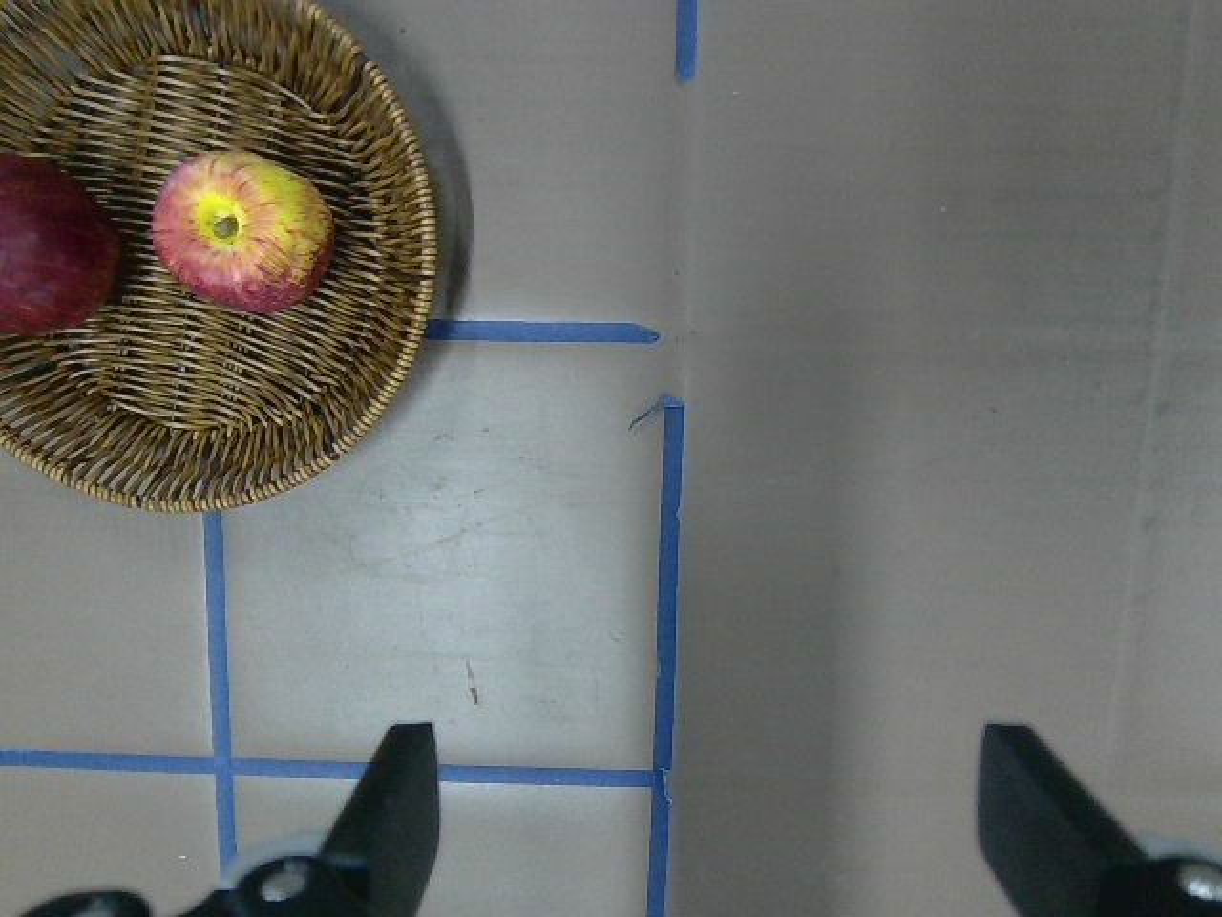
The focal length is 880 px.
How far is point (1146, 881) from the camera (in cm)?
10.2
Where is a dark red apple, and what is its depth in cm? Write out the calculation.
Location: (58, 237)
Edges: (60, 170), (60, 329)
Apparent span = 329 - 170 = 159 px
Real span ~ 7.0 cm
Depth = focal length * real span / apparent span = 880 * 7.0 / 159 = 38.7 cm
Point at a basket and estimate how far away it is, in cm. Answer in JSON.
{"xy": [180, 402], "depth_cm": 44.3}
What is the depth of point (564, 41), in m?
0.43
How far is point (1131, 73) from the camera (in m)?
0.42
